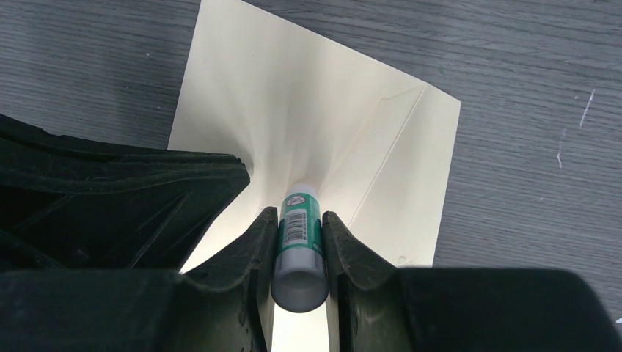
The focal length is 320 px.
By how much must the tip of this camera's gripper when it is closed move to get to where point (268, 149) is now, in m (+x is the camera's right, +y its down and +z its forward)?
(-0.017, -0.034, 0.018)

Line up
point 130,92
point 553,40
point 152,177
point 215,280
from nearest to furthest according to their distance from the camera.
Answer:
point 215,280, point 152,177, point 553,40, point 130,92

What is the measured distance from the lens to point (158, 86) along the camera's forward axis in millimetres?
159

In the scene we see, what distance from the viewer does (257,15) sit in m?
0.14

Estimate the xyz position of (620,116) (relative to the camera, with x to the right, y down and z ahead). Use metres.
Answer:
(0.147, -0.030, 0.148)

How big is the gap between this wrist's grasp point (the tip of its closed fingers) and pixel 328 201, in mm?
32

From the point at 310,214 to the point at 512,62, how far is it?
11.4 cm

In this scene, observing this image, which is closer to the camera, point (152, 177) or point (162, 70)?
point (152, 177)

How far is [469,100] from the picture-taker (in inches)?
5.91

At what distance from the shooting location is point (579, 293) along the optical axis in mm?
33

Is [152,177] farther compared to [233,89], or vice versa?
[233,89]

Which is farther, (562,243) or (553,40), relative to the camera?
(562,243)

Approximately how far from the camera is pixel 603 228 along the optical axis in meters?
0.17

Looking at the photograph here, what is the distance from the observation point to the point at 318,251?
0.379ft

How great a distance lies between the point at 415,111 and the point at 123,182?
12.9cm

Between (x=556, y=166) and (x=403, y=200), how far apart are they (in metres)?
0.08

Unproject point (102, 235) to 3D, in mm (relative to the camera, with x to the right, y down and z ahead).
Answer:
(-73, 20, 112)

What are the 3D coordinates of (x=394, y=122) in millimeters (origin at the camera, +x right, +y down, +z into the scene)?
(43, -28, 157)

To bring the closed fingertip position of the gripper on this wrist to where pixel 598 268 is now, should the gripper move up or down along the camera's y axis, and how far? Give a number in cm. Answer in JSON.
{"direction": "down", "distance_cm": 3.3}

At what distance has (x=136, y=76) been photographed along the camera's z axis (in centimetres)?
15.8

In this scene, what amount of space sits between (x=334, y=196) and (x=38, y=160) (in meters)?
0.13

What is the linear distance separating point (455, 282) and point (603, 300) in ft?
0.77

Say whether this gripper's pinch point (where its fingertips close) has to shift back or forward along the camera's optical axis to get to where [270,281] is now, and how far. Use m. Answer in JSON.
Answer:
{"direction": "back", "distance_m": 0.042}

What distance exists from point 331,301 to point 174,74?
0.13 metres

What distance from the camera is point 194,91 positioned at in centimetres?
15.9

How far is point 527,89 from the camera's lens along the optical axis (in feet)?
0.48

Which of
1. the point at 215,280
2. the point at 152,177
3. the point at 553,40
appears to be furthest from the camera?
the point at 553,40
